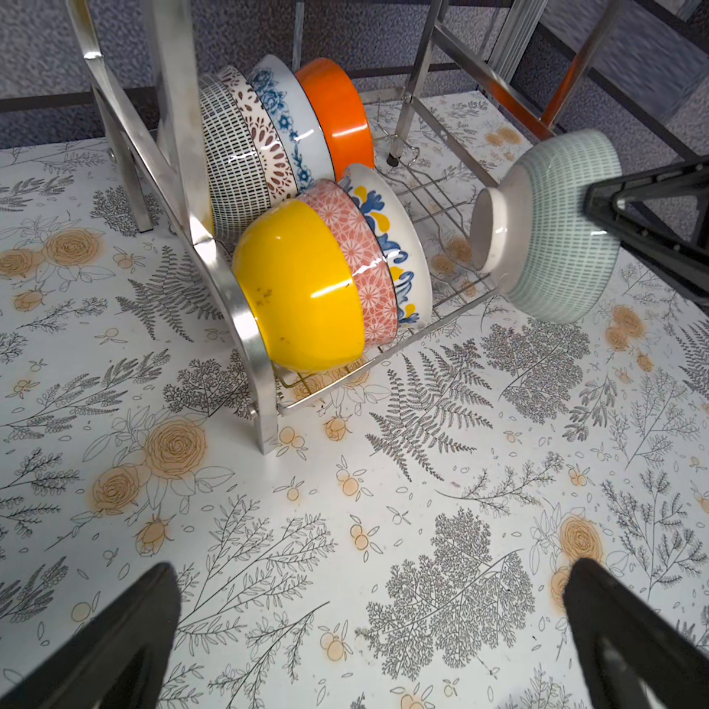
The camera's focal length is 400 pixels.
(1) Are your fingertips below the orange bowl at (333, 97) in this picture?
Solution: Yep.
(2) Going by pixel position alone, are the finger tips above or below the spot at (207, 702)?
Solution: In the image, the finger tips are above the spot at (207, 702).
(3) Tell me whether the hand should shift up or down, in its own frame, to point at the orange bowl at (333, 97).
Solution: Shift up.
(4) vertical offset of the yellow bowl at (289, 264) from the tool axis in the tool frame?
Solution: It's 1.1 inches up.
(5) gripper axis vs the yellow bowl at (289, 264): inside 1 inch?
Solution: Nope
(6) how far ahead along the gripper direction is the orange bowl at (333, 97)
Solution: That'd be 11.2 inches.
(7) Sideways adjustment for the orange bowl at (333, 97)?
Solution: That's 1.0 inches left.
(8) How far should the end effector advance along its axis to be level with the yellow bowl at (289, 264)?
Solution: About 6.2 inches along the axis.
